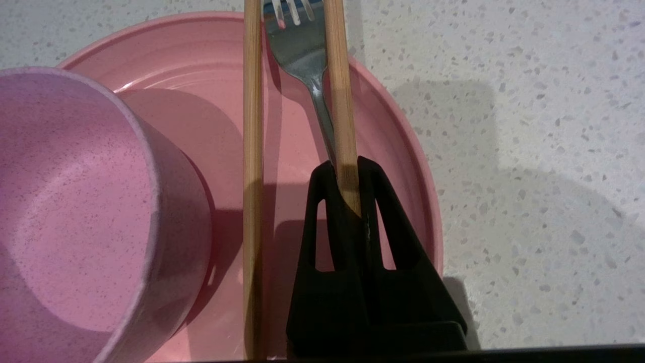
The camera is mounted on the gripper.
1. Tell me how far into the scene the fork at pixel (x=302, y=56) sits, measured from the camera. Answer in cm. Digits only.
14
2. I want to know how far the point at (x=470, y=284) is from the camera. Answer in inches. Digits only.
5
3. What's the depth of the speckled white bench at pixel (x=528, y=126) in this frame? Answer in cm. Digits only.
15
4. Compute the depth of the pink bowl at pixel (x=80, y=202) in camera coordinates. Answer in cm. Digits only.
15
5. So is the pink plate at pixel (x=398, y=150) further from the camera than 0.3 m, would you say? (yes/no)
No
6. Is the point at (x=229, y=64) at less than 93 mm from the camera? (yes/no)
No
